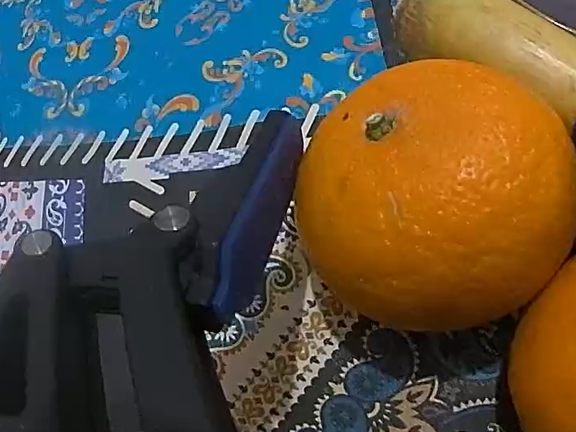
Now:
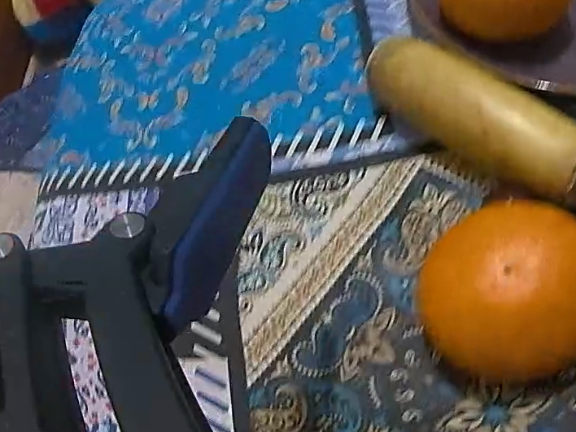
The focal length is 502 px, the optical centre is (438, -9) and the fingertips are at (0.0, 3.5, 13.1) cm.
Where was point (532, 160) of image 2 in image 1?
out of view
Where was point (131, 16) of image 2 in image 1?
out of view
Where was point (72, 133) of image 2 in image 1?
out of view
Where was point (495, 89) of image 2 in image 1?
out of view
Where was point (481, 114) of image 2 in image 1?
[573, 87]
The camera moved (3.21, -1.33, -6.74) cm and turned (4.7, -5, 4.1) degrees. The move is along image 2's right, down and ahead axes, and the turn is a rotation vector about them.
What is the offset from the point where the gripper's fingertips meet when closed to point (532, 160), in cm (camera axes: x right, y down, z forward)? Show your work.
Match in image 1: out of view, so can't triangulate
Depth: about 17.7 cm
Right of the camera: about 3.5 cm
Down from the camera: about 6.3 cm
Offset = (right, down, depth) - fingertips = (3.5, 6.3, 17.7) - (0.0, 3.5, 13.1) = (3.5, 2.8, 4.6) cm
Between the fingers? no
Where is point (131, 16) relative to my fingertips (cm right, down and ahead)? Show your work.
Match in image 1: out of view, so can't triangulate
Depth: about 29.5 cm
Right of the camera: about -20.9 cm
Down from the camera: about 1.7 cm
Offset = (right, down, depth) - fingertips = (-20.9, 1.7, 29.5) - (0.0, 3.5, 13.1) = (-20.9, -1.8, 16.4) cm
Between the fingers? no
